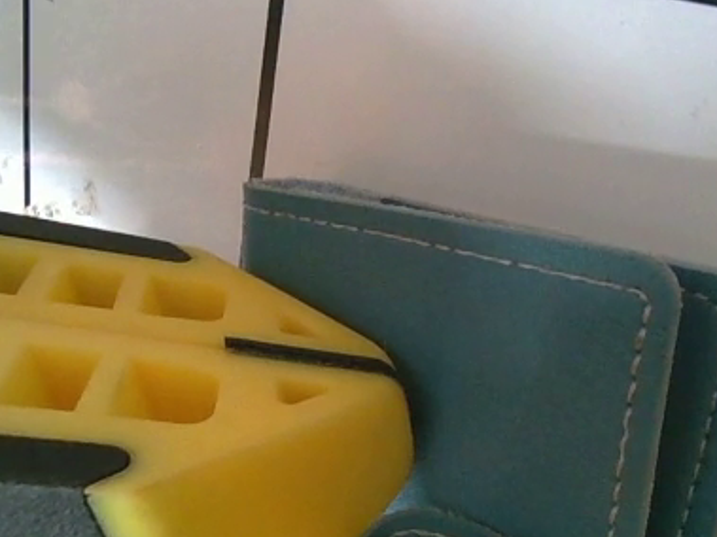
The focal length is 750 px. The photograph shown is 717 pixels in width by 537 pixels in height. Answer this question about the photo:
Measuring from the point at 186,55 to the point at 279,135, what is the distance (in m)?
0.03

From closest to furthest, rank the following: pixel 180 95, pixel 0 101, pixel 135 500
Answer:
pixel 135 500 < pixel 180 95 < pixel 0 101

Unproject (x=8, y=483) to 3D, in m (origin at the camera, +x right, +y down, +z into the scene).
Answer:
(-0.030, 0.019, 0.065)

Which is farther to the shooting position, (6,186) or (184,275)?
(6,186)

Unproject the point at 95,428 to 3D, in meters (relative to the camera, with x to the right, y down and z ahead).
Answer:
(-0.025, 0.016, 0.074)

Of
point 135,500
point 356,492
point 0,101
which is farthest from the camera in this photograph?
point 0,101

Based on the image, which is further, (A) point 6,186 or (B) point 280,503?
(A) point 6,186

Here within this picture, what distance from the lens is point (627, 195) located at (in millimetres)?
89

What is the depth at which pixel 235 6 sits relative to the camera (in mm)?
138

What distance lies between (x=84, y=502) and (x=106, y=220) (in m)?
0.13

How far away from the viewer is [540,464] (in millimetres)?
82

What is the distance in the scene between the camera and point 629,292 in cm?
7.4

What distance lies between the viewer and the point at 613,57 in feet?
0.29

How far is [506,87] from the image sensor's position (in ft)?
0.33

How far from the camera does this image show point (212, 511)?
0.07m

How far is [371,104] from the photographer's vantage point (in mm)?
117

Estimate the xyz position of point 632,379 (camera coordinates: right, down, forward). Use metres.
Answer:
(0.028, 0.011, 0.074)

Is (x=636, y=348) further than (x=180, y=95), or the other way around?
(x=180, y=95)

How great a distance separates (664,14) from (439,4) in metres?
0.03

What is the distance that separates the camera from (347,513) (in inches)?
3.42

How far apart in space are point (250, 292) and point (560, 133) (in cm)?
4.6

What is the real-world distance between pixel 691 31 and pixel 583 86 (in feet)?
0.05

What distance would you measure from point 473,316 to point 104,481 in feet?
0.14
